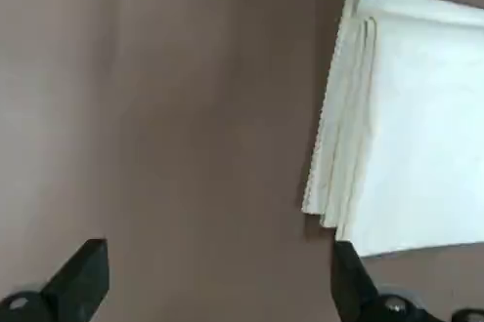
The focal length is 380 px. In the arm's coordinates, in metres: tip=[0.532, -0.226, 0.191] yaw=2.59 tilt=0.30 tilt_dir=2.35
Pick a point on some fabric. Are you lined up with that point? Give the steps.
Fabric: at (432, 156)
Where the gripper would land: (175, 141)
Offset right in the picture ≈ 0.259 m
Offset up in the picture ≈ -0.031 m
Picture right, in the arm's axes = (cos(yaw), sin(yaw)) = (cos(2.59), sin(2.59)) = (-0.852, 0.524)
Picture up, in the arm's axes = (-sin(yaw), cos(yaw)) = (-0.524, -0.852)
Move = offset right · picture right + offset up · picture up = 0.259 · (-0.852, 0.524) + (-0.031) · (-0.524, -0.852) = (-0.204, 0.162) m
Target = tip + move = (0.532, -0.226) + (-0.204, 0.162) = (0.328, -0.064) m
Length of the move = √((-0.204)² + 0.162²) = 0.260 m
Lined up (within 0.02 m)? 0.260 ≥ 0.02, so no
